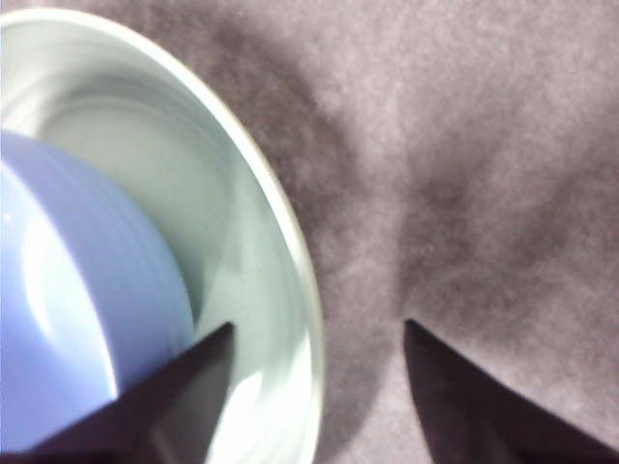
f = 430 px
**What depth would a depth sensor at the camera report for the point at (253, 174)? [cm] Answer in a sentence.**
The distance from the camera to the point at (253, 174) is 12.4 centimetres.

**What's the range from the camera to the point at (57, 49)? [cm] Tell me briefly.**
The point at (57, 49) sits 14.3 centimetres from the camera.

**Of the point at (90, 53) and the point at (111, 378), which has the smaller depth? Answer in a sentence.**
Looking at the point at (90, 53) and the point at (111, 378), the camera sits closer to the point at (111, 378).

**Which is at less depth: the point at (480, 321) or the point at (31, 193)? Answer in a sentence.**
Measured from the camera, the closer of the point at (480, 321) and the point at (31, 193) is the point at (31, 193).

